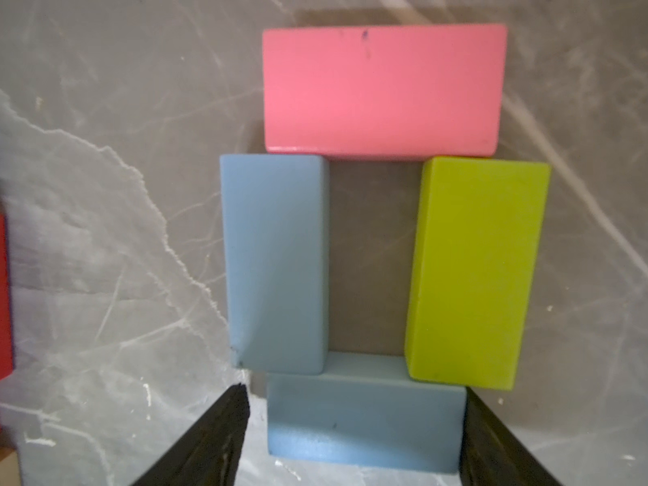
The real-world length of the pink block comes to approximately 6 cm.
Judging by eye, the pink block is 7 cm from the camera.
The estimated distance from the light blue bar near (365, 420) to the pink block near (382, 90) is 9 cm.
